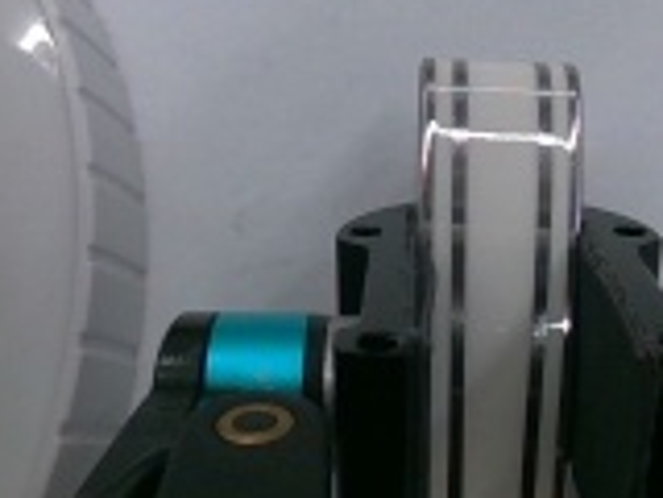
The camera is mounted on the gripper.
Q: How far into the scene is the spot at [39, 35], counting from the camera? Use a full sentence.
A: As far as I can tell, the spot at [39, 35] is 4.6 in from the camera.
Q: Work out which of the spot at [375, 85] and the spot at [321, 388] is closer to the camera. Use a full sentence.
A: The nearer to the camera, of the spot at [375, 85] and the spot at [321, 388], is the spot at [321, 388].
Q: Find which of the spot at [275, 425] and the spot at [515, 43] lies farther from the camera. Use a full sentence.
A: Between the spot at [275, 425] and the spot at [515, 43], the one lying at greater depth is the spot at [515, 43].
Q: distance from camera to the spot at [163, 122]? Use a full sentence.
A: From the lens, the spot at [163, 122] is about 5.0 in away.
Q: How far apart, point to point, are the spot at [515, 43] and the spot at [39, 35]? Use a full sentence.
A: Going straight from the spot at [515, 43] to the spot at [39, 35] covers 2.4 in.
